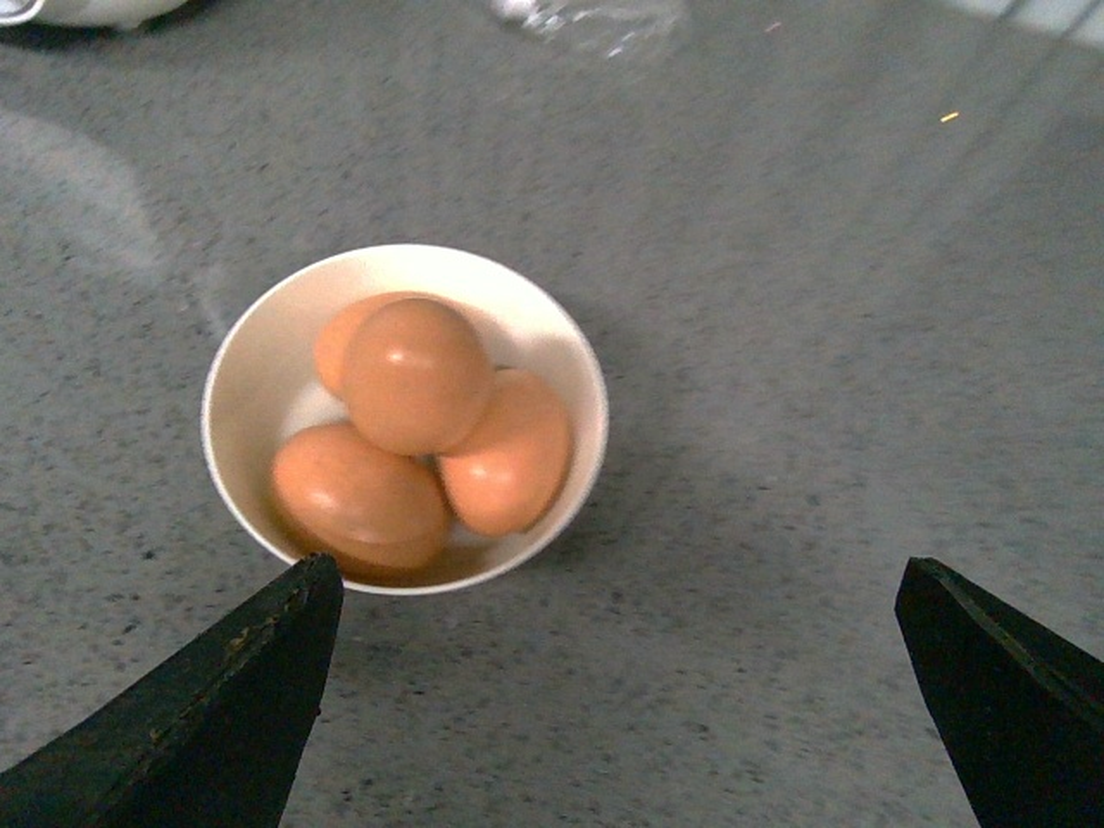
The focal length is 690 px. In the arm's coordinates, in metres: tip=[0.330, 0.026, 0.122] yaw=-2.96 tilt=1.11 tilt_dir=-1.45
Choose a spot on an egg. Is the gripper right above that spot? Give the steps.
Egg: at (504, 475)
Going straight down, the gripper lands at: (514, 731)
Gap right in the image ≈ -0.012 m
Gap up in the image ≈ 0.064 m
Image right, in the arm's axes = (cos(yaw), sin(yaw)) = (cos(-2.96), sin(-2.96)) = (-0.984, -0.181)
Image up, in the arm's axes = (-sin(yaw), cos(yaw)) = (0.181, -0.984)
Move = gap right × image right + gap up × image up = -0.012 × (-0.984, -0.181) + 0.064 × (0.181, -0.984) = (0.023, -0.061) m
Target = tip + move = (0.330, 0.026) + (0.023, -0.061) = (0.353, -0.035) m
Distance to move = √(0.023² + (-0.061)²) = 0.065 m
Lined up (within 0.02 m)? 0.065 ≥ 0.02, so no
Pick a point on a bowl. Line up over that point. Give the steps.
Bowl: at (263, 392)
Going straight down, the gripper lands at: (514, 731)
Gap right in the image ≈ -0.089 m
Gap up in the image ≈ 0.091 m
Image right, in the arm's axes = (cos(yaw), sin(yaw)) = (cos(-2.96), sin(-2.96)) = (-0.984, -0.181)
Image up, in the arm's axes = (-sin(yaw), cos(yaw)) = (0.181, -0.984)
Move = gap right × image right + gap up × image up = -0.089 × (-0.984, -0.181) + 0.091 × (0.181, -0.984) = (0.104, -0.073) m
Target = tip + move = (0.330, 0.026) + (0.104, -0.073) = (0.434, -0.047) m
Distance to move = √(0.104² + (-0.073)²) = 0.127 m
Lined up before the move (within 0.02 m)? 0.127 ≥ 0.02, so no
